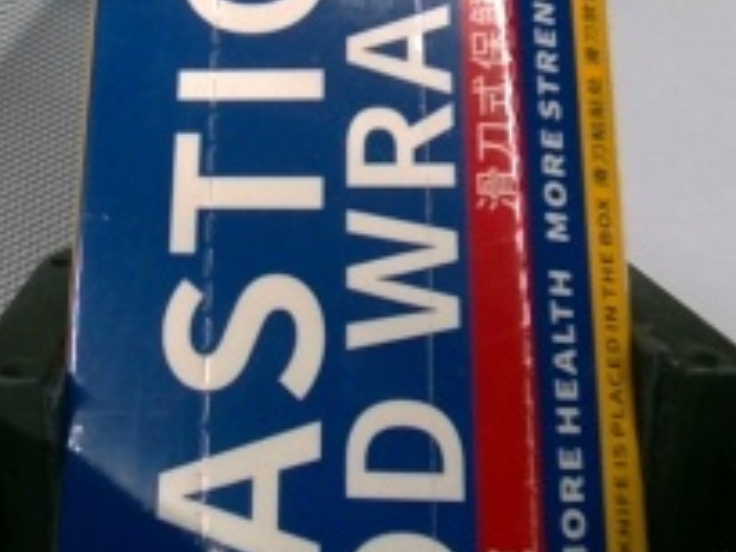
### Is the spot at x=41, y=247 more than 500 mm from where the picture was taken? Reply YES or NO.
NO

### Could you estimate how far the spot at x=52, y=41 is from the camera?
Looking through the camera, the spot at x=52, y=41 is about 30.6 cm away.

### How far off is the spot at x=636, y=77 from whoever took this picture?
The spot at x=636, y=77 appears at a camera distance of 30.0 cm.

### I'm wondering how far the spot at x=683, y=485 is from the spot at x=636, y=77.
The distance of the spot at x=636, y=77 from the spot at x=683, y=485 is about 25.0 cm.

